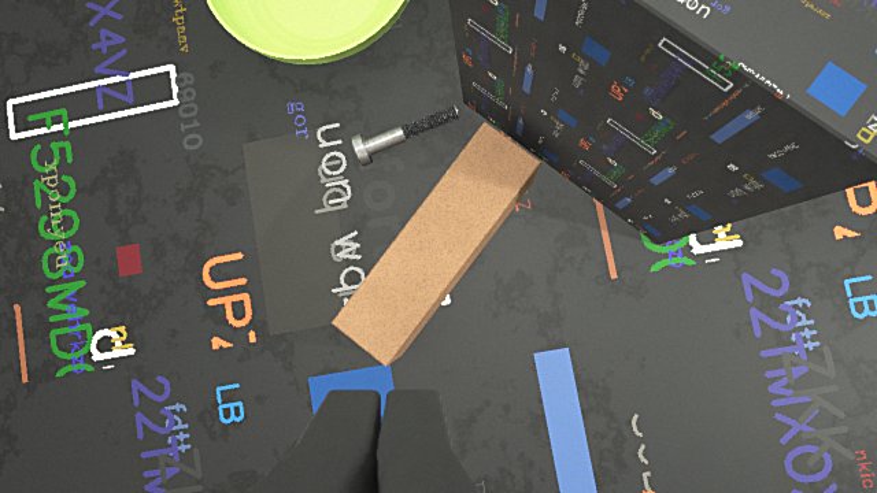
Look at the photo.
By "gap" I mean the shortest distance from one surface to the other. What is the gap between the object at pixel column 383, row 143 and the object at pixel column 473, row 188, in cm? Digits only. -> 2
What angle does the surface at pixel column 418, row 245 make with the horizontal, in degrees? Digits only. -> 0
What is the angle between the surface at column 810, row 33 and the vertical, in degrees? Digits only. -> 90
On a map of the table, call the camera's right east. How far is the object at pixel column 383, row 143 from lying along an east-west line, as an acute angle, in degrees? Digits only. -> 21
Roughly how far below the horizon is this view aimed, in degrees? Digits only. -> 83
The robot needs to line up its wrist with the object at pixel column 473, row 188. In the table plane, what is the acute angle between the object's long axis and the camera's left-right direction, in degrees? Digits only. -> 53
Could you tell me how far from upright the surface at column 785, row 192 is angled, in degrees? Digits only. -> 0
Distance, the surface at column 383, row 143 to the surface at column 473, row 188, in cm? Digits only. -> 8
